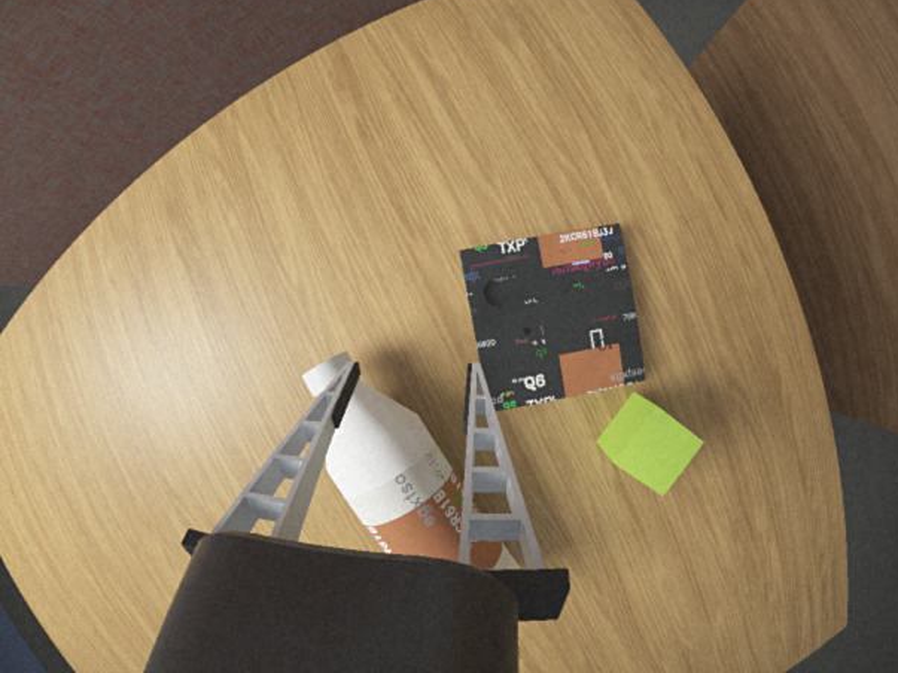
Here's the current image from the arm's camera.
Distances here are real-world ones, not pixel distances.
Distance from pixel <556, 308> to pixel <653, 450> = 10.0 centimetres
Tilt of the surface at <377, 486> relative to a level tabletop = 3 degrees
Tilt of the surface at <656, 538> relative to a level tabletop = 0 degrees
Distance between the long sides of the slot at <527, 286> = 1.7 centimetres
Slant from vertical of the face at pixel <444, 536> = 61 degrees
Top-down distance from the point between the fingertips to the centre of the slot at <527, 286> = 6.3 centimetres
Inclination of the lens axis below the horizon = 83 degrees
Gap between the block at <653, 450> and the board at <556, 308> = 0.8 centimetres
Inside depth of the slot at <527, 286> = 0.3 centimetres
